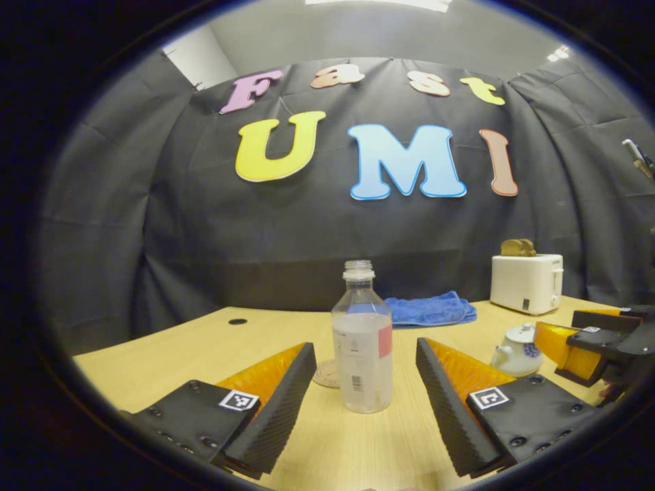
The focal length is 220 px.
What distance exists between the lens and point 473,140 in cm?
54.0

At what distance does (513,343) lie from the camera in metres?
0.164

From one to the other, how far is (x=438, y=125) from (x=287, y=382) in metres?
0.815

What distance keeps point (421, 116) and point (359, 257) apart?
0.587 metres

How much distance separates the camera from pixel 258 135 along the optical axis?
2.140 feet

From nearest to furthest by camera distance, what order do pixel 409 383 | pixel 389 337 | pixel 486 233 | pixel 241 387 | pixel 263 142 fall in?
pixel 241 387
pixel 389 337
pixel 409 383
pixel 486 233
pixel 263 142

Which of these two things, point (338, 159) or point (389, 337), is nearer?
point (389, 337)

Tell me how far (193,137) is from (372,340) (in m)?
1.031

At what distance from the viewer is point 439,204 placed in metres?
0.552

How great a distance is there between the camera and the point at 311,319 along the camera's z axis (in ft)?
1.824

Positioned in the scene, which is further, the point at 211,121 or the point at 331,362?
the point at 211,121

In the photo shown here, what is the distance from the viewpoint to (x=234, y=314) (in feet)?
2.047

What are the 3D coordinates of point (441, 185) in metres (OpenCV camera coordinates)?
(0.326, -0.204, 0.549)

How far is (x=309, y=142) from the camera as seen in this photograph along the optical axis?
62.2 centimetres

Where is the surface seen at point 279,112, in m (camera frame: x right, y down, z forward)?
(-0.198, -0.547, 0.650)

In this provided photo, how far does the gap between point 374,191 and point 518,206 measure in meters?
0.499

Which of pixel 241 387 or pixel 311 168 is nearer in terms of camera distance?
pixel 241 387

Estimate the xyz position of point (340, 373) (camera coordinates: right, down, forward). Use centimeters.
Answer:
(0.8, 14.4, 18.3)

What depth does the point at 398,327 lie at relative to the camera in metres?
0.434

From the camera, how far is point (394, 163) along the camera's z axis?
0.573 m

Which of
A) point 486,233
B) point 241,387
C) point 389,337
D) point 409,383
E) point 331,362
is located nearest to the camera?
point 241,387

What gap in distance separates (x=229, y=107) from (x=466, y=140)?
0.948 m

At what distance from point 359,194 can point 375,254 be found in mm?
196
